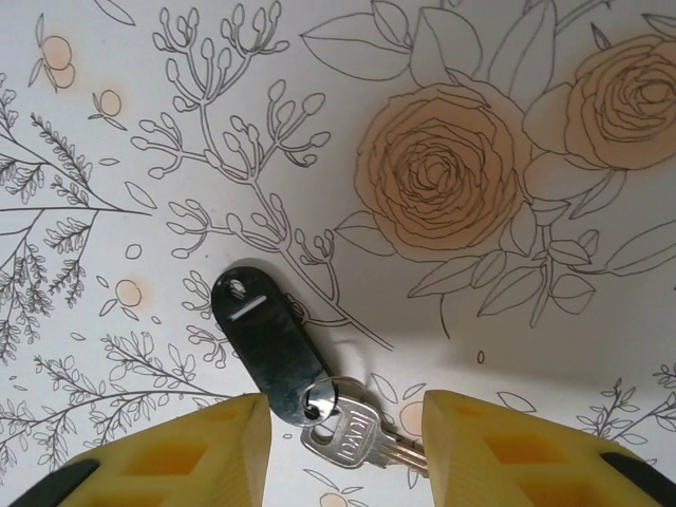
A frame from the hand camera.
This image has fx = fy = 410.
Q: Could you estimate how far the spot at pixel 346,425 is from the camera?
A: 4.5 inches
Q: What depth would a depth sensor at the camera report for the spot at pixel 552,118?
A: 3.4 inches
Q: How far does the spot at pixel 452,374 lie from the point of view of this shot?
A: 4.1 inches
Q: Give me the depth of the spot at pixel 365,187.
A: 3.9 inches
